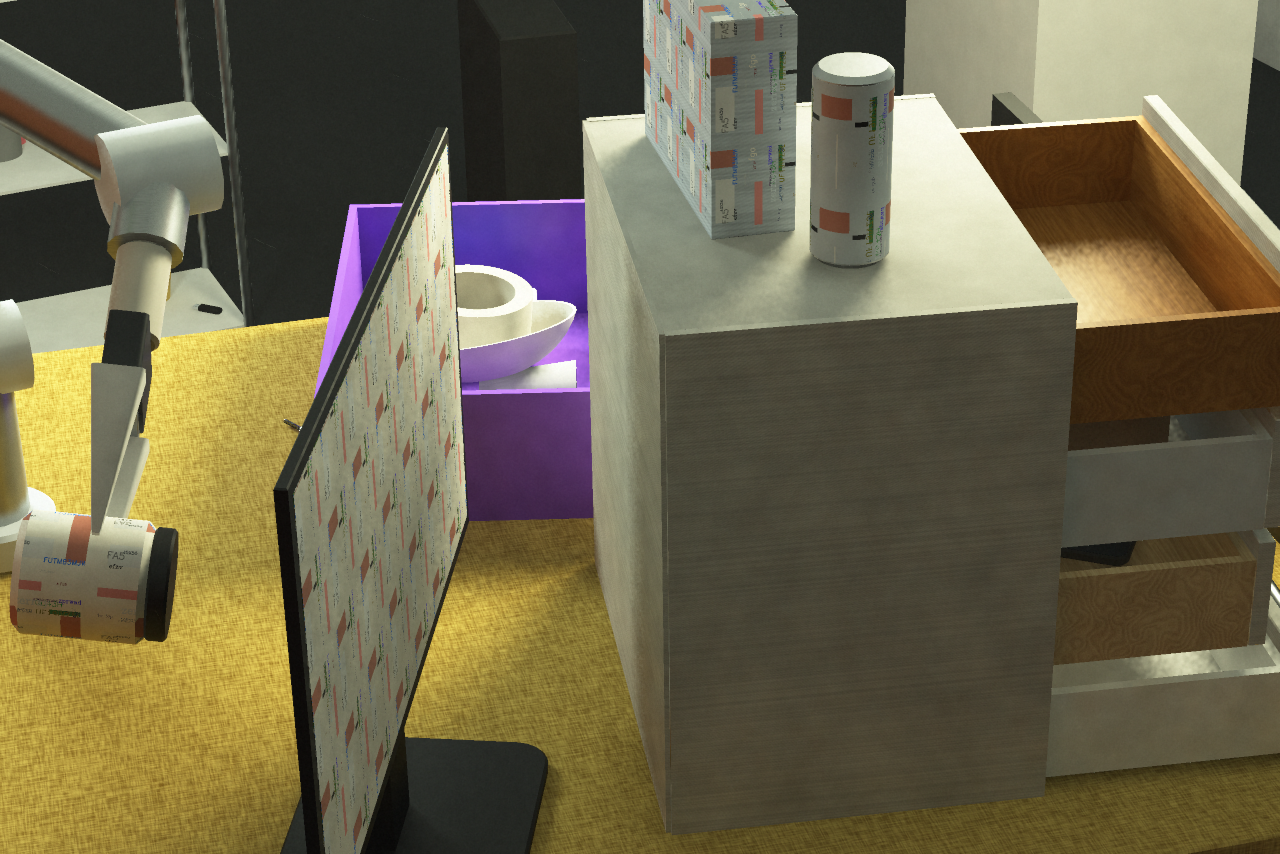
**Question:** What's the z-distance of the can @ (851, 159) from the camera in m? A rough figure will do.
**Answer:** 1.7 m

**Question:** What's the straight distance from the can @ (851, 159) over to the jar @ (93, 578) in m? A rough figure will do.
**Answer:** 0.6 m

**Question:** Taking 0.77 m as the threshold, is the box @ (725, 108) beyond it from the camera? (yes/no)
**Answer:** yes

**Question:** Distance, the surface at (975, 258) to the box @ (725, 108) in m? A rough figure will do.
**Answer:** 0.2 m

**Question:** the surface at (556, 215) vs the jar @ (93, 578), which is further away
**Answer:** the surface at (556, 215)

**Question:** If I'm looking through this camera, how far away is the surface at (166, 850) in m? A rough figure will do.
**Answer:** 1.8 m

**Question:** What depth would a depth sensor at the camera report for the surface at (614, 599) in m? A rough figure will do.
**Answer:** 2.1 m

